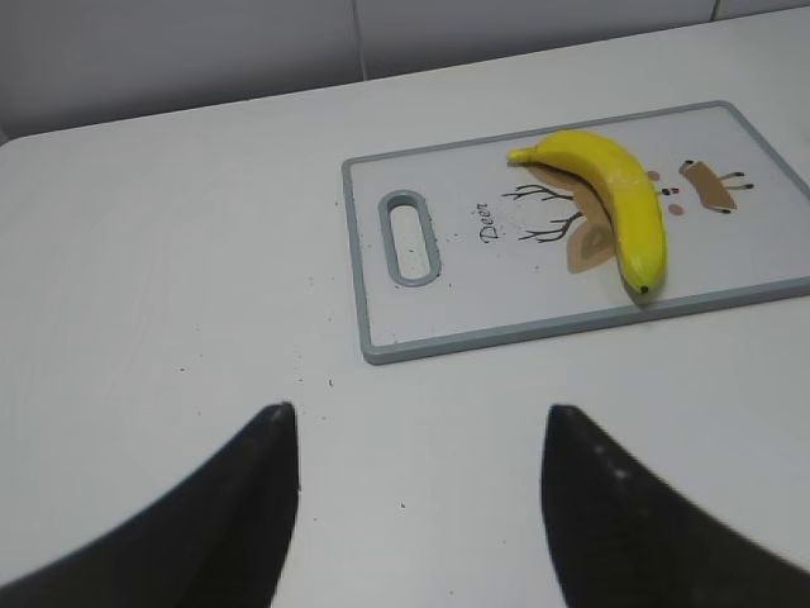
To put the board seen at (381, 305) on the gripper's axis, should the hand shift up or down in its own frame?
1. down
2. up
1.

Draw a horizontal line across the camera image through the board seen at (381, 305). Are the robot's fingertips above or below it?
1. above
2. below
2.

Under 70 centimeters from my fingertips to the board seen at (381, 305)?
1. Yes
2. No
1.

